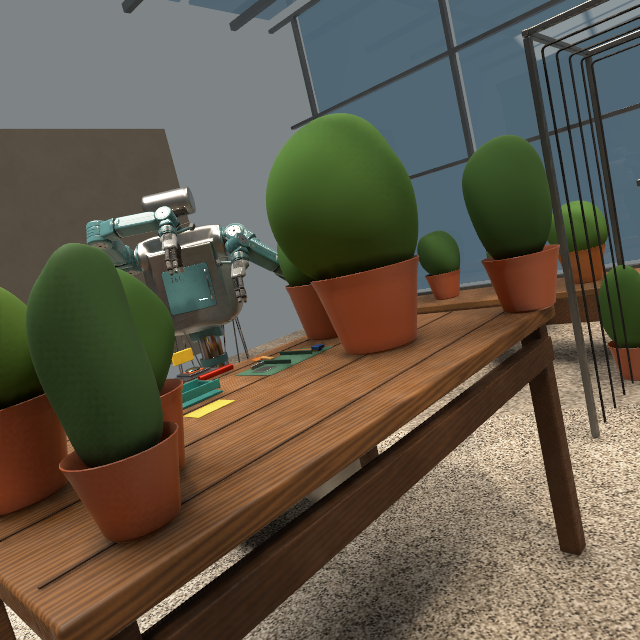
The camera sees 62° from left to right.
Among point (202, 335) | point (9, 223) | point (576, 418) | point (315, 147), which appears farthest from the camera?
point (9, 223)

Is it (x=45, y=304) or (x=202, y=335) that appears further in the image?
(x=202, y=335)

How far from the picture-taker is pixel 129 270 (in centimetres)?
225.5

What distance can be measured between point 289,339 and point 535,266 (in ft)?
20.836

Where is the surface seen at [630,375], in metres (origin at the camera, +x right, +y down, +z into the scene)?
(1.865, 0.333, 3.170)

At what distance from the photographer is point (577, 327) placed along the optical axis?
2.503 metres

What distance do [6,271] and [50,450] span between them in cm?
664.2

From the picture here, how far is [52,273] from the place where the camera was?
2.285ft

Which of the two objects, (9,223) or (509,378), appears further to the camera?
(9,223)

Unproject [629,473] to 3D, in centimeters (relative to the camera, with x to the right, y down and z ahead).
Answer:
(129.8, 64.4, 221.3)

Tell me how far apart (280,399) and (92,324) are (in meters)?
0.678

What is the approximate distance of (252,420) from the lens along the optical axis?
1202mm

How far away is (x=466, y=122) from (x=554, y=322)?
2.072 metres

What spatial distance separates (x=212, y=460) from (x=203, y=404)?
44.7 centimetres

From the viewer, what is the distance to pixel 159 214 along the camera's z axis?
1.911 meters

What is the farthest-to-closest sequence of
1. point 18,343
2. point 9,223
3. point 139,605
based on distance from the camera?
point 9,223 > point 18,343 > point 139,605

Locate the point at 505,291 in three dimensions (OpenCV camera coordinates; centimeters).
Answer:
(57.7, -8.9, 164.2)

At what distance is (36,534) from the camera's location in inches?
33.93

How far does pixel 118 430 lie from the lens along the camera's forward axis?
0.718 meters

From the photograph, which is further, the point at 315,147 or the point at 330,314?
the point at 330,314

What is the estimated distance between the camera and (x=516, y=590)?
1.704 meters

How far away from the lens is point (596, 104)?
9.830 feet

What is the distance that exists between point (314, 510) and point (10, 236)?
710.2 cm
